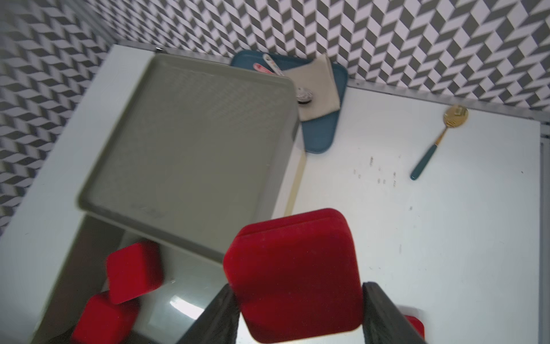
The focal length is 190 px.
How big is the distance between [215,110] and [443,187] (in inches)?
17.01

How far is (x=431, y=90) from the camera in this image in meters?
0.432

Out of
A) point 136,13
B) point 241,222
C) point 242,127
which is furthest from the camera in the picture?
point 136,13

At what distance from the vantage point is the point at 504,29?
0.298m

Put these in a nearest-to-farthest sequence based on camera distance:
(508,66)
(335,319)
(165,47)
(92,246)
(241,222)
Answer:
(335,319), (241,222), (92,246), (508,66), (165,47)

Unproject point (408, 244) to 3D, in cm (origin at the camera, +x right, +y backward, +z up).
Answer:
(22.4, -36.3, -11.3)

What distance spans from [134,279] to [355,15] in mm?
505

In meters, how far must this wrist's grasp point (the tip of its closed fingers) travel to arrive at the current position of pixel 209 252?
0.120

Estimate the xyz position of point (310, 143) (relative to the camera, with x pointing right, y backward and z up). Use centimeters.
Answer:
(4.9, -43.4, 7.7)

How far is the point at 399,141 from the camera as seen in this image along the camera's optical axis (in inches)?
16.44

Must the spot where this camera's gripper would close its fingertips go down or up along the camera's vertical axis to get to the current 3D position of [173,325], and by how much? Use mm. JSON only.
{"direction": "down", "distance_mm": 116}

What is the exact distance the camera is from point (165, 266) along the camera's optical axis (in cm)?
25.2

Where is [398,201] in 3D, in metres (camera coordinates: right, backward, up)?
(0.219, -0.385, -0.039)

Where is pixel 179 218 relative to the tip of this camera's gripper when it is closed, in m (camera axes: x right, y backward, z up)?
(-0.113, -0.102, 0.014)

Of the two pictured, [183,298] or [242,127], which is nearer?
[242,127]

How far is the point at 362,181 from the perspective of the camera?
402mm

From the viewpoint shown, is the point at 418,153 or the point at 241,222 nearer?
the point at 241,222

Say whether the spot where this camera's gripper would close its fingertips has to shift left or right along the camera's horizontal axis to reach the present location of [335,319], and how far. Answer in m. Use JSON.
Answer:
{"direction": "right", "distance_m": 0.020}

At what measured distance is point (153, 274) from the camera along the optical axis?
0.784 feet

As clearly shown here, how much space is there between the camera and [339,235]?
0.076 metres

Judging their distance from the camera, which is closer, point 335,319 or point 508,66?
point 335,319

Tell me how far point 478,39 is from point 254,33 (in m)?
0.415

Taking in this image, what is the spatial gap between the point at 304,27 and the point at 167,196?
0.390 m

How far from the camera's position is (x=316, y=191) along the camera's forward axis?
40.7 centimetres

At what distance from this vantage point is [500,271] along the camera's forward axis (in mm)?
336

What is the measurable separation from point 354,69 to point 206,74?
1.145 ft

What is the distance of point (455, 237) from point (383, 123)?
249mm
